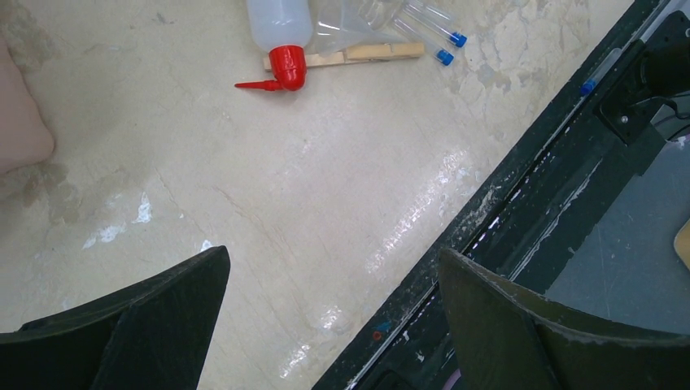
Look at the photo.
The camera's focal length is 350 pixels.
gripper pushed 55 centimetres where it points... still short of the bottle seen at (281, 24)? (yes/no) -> No.
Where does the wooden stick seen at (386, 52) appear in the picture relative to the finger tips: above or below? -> Above.
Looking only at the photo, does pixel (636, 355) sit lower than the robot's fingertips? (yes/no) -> Yes.
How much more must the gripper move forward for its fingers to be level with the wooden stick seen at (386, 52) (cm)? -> 28.8 centimetres.
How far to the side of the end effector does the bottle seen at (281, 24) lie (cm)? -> Left: 5.6 centimetres.
